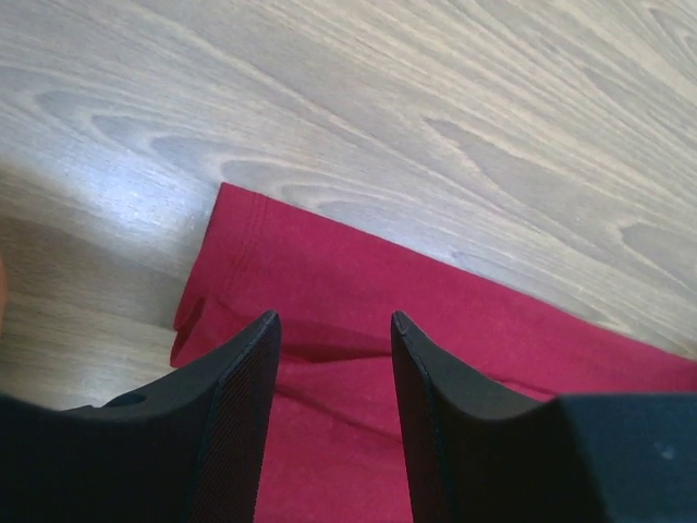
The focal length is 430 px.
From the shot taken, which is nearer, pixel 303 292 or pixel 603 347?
pixel 303 292

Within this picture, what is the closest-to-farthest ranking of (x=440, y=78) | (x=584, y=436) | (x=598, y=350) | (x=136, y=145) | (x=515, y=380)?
(x=584, y=436) → (x=136, y=145) → (x=440, y=78) → (x=515, y=380) → (x=598, y=350)

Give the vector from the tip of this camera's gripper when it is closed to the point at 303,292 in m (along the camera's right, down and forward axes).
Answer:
(-0.021, -0.004, 0.096)

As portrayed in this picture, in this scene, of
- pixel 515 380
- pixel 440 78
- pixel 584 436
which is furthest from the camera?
pixel 515 380

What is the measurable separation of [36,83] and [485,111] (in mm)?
251

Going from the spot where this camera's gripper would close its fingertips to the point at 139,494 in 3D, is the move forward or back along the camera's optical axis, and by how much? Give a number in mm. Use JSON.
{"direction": "back", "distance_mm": 91}

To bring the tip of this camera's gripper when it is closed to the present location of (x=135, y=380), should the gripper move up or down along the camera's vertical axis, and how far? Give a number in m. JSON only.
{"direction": "down", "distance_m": 0.040}

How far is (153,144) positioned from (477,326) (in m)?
0.22

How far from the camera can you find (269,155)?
23.4 centimetres

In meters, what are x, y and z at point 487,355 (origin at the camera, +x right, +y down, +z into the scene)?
(0.093, 0.061, 0.292)

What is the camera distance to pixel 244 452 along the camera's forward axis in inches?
4.03

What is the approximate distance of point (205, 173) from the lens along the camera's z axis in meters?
0.22

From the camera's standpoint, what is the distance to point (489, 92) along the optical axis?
0.28 meters

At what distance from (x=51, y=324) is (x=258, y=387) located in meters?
0.15

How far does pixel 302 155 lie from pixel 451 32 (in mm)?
129

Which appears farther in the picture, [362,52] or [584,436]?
[362,52]

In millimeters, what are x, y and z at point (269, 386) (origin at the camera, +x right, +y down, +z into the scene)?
(-25, 37, 131)

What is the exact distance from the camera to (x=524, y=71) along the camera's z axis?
291 millimetres

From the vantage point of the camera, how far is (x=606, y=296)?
1.087 feet

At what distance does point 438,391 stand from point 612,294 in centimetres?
31.8

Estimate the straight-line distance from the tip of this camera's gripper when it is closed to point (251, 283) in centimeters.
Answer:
9.8

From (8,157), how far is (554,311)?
33.9 cm

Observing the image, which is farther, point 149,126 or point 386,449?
point 386,449

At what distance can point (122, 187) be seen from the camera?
0.690 ft

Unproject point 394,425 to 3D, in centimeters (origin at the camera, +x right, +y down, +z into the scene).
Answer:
(2.7, 9.9, 26.4)

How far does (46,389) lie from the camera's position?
20.4 centimetres

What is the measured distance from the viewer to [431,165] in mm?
270
